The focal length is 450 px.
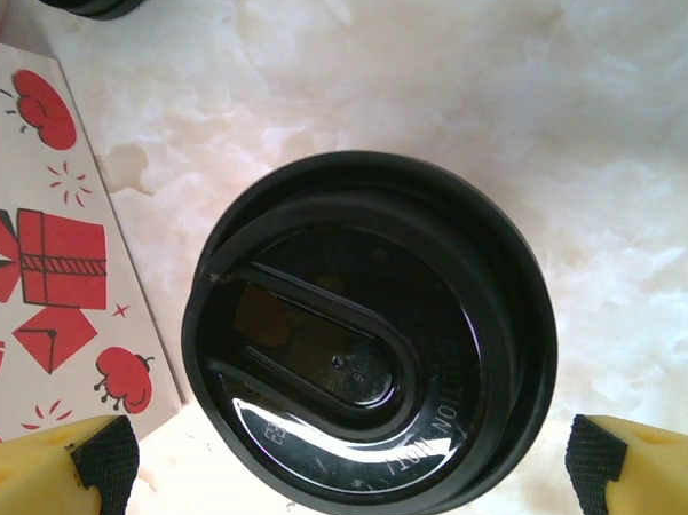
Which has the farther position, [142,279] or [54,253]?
[142,279]

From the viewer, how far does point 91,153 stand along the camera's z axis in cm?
25.2

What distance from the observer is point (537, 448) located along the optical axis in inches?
8.06

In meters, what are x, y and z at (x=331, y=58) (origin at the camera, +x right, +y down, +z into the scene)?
(-0.006, -0.089, 0.204)

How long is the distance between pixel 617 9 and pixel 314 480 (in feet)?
0.642

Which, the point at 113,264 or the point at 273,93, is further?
the point at 113,264

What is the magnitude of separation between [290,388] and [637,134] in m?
0.162

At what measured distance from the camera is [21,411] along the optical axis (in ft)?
0.604

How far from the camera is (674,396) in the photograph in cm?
18.3

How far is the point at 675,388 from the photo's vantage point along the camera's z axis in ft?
0.599

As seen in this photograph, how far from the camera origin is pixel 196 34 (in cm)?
22.2

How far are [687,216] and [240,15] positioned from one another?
21.1cm

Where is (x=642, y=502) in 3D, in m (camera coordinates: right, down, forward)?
(0.048, 0.039, 0.070)

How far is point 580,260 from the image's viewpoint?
186 millimetres

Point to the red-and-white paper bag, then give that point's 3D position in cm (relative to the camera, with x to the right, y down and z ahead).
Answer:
(41, 252), at (-14.3, -0.2, 21.3)

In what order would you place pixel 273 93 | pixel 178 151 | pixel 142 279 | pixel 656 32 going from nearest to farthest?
pixel 656 32, pixel 273 93, pixel 178 151, pixel 142 279

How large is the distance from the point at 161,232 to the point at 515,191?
0.599ft

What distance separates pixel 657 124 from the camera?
0.559ft
